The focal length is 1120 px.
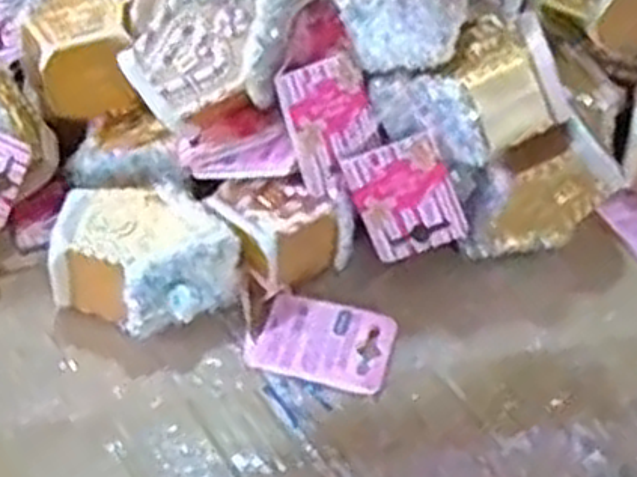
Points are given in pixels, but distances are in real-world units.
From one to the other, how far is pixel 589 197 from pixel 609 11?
0.101 metres

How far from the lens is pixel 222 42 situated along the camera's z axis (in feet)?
1.695

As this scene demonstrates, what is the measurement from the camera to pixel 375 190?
0.538m

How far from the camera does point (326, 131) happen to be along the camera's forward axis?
0.529 metres

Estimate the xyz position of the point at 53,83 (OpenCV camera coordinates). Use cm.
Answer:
(-13.6, -8.0, 56.2)

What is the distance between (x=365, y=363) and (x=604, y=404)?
10.7 centimetres

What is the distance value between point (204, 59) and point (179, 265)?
9.7 centimetres

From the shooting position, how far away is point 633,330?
1.793 feet

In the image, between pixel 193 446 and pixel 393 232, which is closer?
pixel 193 446

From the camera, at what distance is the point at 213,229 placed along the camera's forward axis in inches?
20.29

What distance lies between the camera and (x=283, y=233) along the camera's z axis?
0.528 meters

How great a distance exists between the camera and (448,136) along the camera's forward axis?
20.55 inches

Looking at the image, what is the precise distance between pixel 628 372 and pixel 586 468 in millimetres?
61

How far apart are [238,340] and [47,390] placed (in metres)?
0.092

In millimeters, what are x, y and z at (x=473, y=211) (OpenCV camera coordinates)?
(76, -14, 557)

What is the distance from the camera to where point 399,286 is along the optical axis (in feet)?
1.842

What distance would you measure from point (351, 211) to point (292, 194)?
0.030 meters

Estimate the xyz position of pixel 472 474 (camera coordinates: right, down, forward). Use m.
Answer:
(0.064, 0.100, 0.483)

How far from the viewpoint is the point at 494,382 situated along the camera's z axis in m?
0.516

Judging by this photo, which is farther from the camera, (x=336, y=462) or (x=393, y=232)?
(x=393, y=232)

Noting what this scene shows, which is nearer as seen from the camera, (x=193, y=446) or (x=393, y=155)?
(x=193, y=446)
